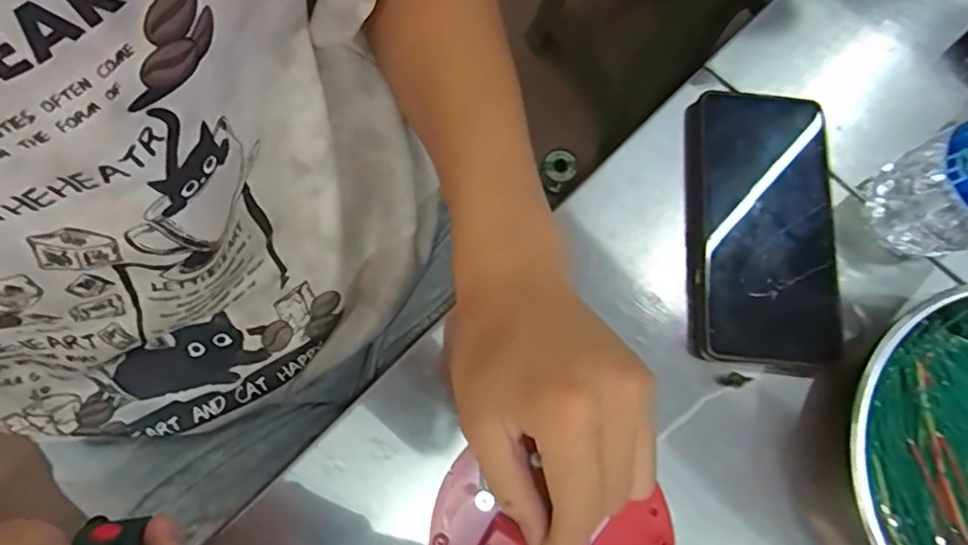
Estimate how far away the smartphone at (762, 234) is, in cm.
32.7
